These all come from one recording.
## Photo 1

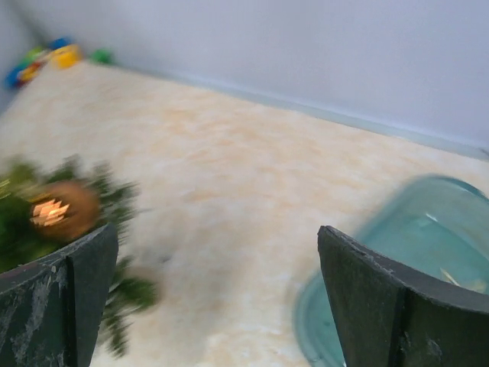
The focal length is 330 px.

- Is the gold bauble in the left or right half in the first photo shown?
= left
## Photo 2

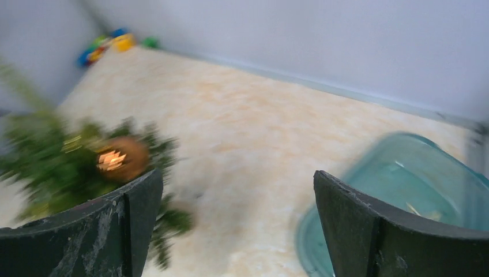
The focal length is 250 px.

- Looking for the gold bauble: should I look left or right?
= left
